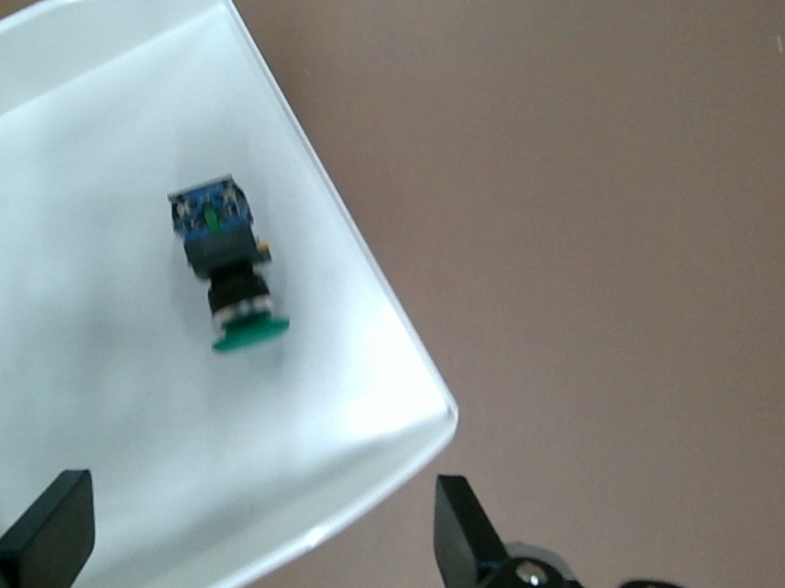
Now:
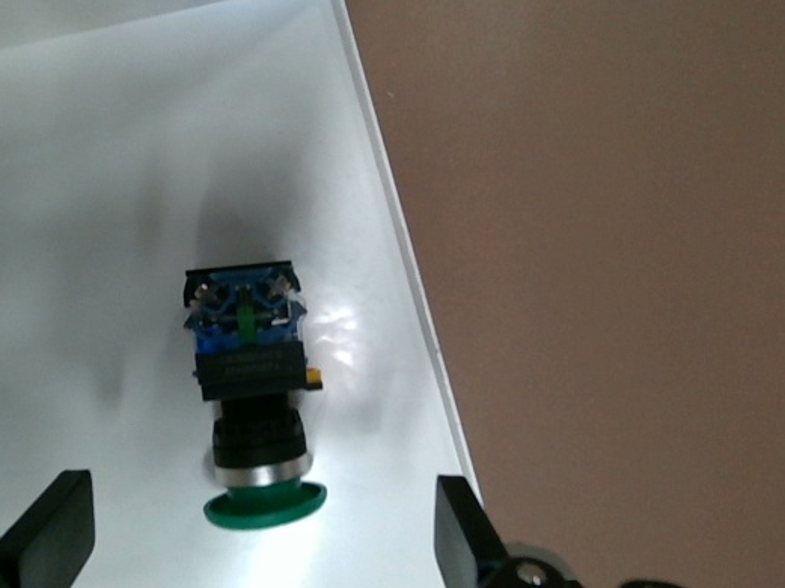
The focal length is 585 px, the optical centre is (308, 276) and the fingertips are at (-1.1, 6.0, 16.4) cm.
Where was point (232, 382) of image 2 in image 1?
[209, 256]
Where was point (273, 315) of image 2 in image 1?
[228, 211]
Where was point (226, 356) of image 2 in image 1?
[202, 241]
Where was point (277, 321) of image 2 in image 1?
[231, 214]
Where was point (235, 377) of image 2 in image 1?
[210, 253]
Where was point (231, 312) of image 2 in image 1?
[201, 215]
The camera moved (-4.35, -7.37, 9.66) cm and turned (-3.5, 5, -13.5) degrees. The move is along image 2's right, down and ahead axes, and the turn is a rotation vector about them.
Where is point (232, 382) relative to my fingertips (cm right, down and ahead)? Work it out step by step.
Match in image 1: (209, 256)
Lens distortion: small
With the camera's turn undone = (209, 256) rotated by (3.5, -5, 13.5) degrees = (167, 190)
Parallax in y = 190 - 382 = -192 px
Pixels from centre = 190 - 276 = -86 px
Depth = (focal length * move down - pixels from centre * move ahead) / parallax = (585 * (-7.37) - (-86) * 9.66) / (-192) = (-4311.45 - (-830.76)) / (-192) = -3480.69 / (-192) = 18.1 cm
Right of the camera = (x - centre x) * depth / focal length = (232 - 308) * 18.1 / 585 = -2.4 cm
Down from the camera = (y - centre y) * depth / focal length = (382 - 276) * 18.1 / 585 = 3.3 cm
From the fingertips = (right, down, depth) - fingertips = (-2.4, 3.3, 18.1) - (-1.1, 6.0, 16.4) = (-1.3, -2.7, 1.7) cm
If I closed now, would that point be between the fingertips? no
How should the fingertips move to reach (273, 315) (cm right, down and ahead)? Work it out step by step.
Match in image 1: (228, 211)
Lens distortion: small
With the camera's turn undone = (228, 211) rotated by (3.5, -5, 13.5) degrees = (197, 150)
Parallax in y = 150 - 315 = -165 px
Pixels from centre = 150 - 276 = -126 px
Depth = (focal length * move down - pixels from centre * move ahead) / parallax = (585 * (-7.37) - (-126) * 9.66) / (-165) = (-4311.45 - (-1217.16)) / (-165) = -3094.29 / (-165) = 18.8 cm
Right of the camera = (x - centre x) * depth / focal length = (273 - 308) * 18.8 / 585 = -1.1 cm
Down from the camera = (y - centre y) * depth / focal length = (315 - 276) * 18.8 / 585 = 1.3 cm
From the fingertips = (right, down, depth) - fingertips = (-1.1, 1.3, 18.8) - (-1.1, 6.0, 16.4) = (0.0, -4.7, 2.4) cm
If I closed now, would that point be between the fingertips? no
